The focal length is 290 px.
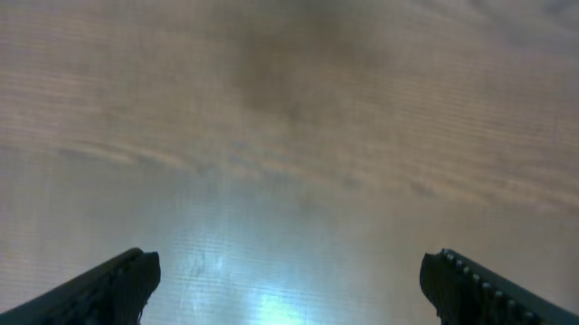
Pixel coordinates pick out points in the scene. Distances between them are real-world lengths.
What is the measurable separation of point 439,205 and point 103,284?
0.348 m

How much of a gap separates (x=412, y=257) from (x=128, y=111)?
1.155 ft

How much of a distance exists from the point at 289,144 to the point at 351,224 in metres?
0.113

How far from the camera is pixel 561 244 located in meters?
0.359

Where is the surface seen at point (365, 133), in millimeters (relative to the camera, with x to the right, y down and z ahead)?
(84, -34, 333)

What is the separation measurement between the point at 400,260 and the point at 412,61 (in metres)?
0.231

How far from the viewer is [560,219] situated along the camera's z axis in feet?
1.177

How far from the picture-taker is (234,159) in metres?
0.317

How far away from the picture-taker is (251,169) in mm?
319

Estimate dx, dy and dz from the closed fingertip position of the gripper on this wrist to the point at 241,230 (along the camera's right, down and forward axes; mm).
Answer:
(-54, 39, 222)

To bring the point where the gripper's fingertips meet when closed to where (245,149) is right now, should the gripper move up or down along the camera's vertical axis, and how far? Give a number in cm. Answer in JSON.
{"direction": "up", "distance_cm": 4.8}

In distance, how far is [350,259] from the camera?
12.99 inches

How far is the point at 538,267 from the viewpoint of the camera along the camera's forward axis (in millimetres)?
355

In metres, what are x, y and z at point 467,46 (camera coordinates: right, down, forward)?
(0.210, -0.140, 0.348)

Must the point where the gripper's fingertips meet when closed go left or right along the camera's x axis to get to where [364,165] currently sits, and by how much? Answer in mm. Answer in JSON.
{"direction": "right", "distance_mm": 82}

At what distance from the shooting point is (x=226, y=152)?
31.6 centimetres

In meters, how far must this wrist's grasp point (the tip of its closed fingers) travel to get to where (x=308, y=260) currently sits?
0.242

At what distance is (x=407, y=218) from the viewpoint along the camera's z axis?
338 mm

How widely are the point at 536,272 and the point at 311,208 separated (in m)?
0.291

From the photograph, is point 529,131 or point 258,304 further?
point 529,131

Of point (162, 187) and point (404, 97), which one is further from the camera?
point (404, 97)

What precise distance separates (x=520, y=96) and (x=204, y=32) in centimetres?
38.1

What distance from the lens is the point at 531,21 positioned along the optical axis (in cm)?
35.8

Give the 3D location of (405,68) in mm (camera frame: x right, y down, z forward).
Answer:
(132, -110, 339)

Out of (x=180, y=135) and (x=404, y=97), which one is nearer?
(x=180, y=135)
